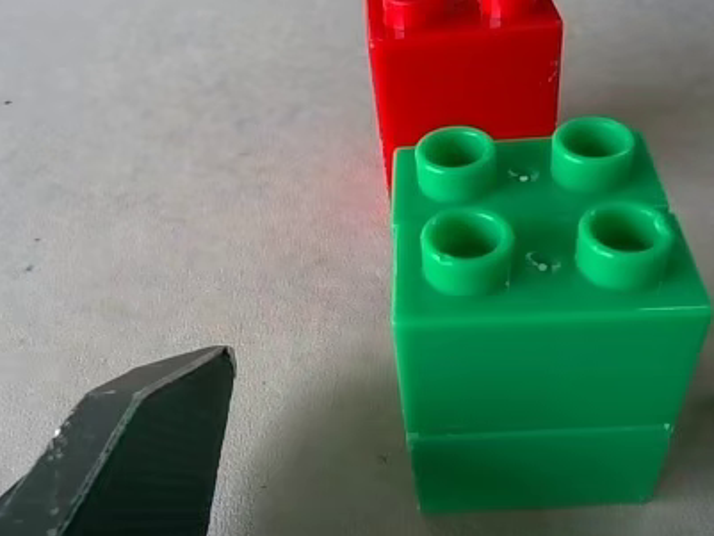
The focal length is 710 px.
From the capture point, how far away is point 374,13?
122mm

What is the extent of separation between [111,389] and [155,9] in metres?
0.173

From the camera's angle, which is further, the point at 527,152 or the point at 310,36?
the point at 310,36

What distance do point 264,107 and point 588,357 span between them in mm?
122

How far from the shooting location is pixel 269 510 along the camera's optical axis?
3.81 inches

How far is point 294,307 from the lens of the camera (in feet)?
0.410

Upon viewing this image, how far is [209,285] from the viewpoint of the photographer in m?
0.132

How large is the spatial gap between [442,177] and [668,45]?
0.391 feet

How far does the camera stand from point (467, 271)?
6.9cm

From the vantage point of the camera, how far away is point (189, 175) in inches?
6.24

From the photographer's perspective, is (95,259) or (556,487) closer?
(556,487)

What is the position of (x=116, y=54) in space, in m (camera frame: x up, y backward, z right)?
(0.058, -0.202, -0.065)

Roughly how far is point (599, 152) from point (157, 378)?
0.059 meters

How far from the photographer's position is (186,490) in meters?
0.080

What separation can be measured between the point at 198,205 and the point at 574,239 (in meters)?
0.094

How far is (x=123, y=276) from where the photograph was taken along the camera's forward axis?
0.452ft

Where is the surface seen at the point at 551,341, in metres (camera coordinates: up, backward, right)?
(-0.007, -0.070, 0.020)

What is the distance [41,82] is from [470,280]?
164mm

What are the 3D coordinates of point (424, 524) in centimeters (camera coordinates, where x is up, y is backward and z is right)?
(-3.5, -9.2, 0.9)

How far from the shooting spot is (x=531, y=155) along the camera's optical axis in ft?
0.289

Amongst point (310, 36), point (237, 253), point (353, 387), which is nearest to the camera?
point (353, 387)

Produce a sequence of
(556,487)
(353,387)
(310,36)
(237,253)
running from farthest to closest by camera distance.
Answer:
(310,36) > (237,253) > (353,387) > (556,487)

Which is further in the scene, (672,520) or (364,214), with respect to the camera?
(364,214)
